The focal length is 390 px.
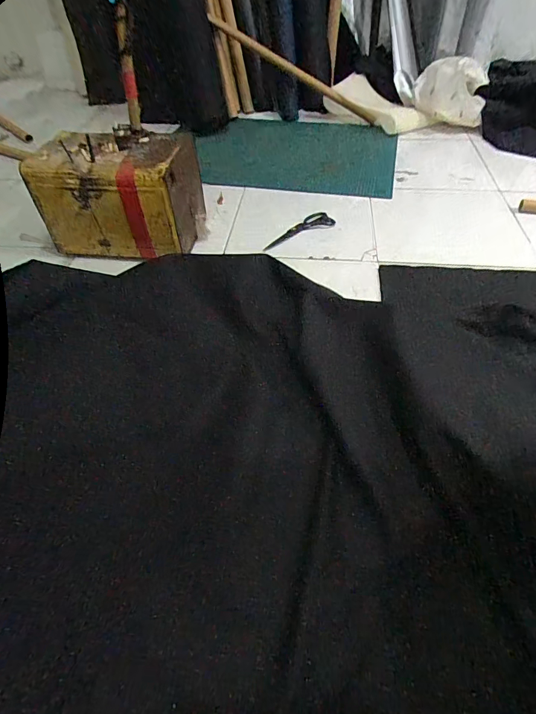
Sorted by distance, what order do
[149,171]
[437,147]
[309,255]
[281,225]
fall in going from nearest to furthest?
1. [149,171]
2. [309,255]
3. [281,225]
4. [437,147]

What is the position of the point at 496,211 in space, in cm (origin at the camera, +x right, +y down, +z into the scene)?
(71.3, -45.5, 122.2)

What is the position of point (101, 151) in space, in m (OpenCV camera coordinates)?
(-0.373, -0.459, 0.873)

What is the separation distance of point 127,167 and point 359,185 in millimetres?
1330

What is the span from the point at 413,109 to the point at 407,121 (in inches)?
4.04

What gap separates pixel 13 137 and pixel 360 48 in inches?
63.52

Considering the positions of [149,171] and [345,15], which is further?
[345,15]

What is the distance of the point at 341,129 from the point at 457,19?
1090mm

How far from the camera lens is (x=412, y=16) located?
6.594 feet

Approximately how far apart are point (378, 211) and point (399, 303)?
0.462 meters

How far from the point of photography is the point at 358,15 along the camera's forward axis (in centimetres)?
167.0

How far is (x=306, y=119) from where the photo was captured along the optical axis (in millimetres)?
1598

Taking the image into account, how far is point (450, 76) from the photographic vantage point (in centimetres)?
141.7

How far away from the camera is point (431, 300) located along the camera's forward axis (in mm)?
873

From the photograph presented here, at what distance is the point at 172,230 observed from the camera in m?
0.914

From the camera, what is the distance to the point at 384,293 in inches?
35.47

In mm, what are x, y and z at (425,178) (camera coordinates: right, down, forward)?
(509, -575, 1261)

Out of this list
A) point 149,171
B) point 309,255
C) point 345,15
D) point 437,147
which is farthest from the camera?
point 345,15

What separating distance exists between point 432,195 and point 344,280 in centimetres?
54.3

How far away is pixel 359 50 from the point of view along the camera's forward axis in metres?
1.910

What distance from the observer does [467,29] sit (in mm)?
1617

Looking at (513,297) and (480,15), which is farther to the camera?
(480,15)

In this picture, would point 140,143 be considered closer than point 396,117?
Yes
